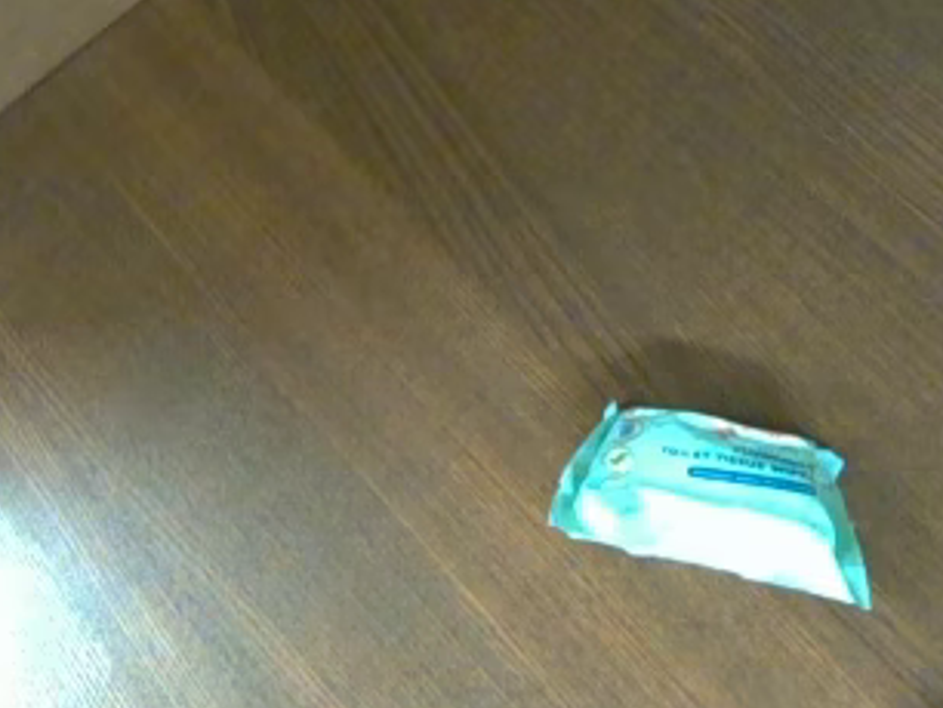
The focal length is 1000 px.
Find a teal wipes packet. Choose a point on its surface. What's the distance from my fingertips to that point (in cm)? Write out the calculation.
Where the fingertips would meet: pixel (494, 693), depth ≈ 9.5 cm
Teal wipes packet: pixel (704, 490), depth ≈ 39.0 cm
Ahead = object depth - fingertip depth = 39.0 - 9.5 = 29.5 cm
Right of the fingertips ≈ 7.8 cm
Down from the fingertips ≈ 2.6 cm
Straight-line distance = √(ahead² + right² + down²) = √(29.5² + 7.8² + 2.6²) = 30.6 cm
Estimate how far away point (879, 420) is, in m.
0.44
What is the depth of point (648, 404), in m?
0.45
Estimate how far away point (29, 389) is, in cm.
48.3
